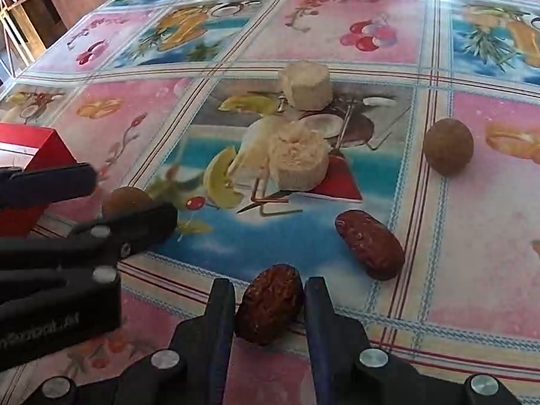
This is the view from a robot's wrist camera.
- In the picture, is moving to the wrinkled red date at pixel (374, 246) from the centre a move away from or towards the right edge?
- towards
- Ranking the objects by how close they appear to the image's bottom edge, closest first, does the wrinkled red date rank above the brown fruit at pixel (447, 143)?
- yes
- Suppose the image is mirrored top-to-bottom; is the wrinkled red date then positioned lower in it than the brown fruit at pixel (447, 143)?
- no
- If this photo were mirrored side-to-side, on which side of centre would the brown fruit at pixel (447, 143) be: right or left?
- left
